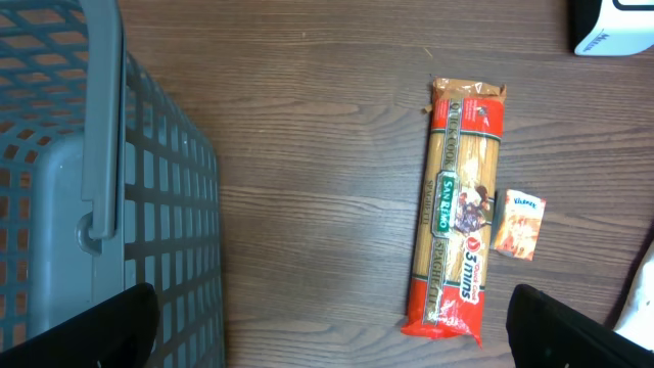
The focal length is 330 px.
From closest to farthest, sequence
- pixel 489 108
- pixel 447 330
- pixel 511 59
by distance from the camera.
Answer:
pixel 447 330
pixel 489 108
pixel 511 59

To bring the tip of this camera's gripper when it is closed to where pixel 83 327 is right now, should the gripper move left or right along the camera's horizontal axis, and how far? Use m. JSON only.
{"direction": "left", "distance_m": 0.050}

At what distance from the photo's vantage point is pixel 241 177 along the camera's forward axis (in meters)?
0.443

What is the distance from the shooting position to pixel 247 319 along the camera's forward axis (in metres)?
0.421

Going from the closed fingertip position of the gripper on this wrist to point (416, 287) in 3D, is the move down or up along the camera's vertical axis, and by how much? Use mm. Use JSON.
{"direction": "down", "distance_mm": 88}

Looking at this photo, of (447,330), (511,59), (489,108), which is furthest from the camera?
(511,59)

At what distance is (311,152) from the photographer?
0.442m

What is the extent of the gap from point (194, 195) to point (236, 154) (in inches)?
4.91

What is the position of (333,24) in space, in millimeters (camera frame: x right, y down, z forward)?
(6, -226, 462)

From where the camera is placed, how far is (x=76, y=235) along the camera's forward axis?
0.430 metres

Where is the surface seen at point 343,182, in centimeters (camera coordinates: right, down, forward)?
(1.9, -0.4, 43.4)

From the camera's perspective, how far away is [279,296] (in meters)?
0.422

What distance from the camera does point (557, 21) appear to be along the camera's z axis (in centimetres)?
44.6

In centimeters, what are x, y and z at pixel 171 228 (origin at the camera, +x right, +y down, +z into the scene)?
(-12.8, 3.5, 26.7)

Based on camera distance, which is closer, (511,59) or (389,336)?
(389,336)

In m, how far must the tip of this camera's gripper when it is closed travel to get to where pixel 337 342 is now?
0.355

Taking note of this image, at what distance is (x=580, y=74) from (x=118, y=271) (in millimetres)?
551

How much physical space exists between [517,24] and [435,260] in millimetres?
341

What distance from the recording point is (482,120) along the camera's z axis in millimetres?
401

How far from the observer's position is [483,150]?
0.397 meters

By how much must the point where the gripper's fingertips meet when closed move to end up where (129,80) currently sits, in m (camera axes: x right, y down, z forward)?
(-0.127, -0.101, 0.115)

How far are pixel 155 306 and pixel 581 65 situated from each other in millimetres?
551

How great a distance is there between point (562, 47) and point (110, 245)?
0.549 meters

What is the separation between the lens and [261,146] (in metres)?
0.447

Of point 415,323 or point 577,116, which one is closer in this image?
point 415,323

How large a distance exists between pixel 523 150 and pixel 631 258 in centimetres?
18.1
